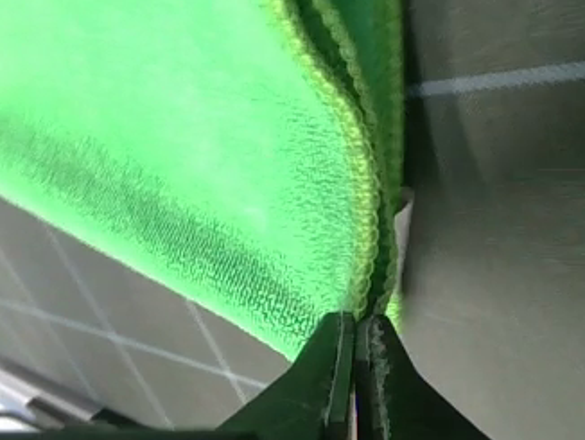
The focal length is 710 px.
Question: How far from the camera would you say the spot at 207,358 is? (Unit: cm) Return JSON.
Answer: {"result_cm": 30.0}

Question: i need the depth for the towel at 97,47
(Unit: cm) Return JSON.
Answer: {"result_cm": 18.8}

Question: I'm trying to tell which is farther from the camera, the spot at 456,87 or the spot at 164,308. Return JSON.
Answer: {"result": "spot at 164,308"}

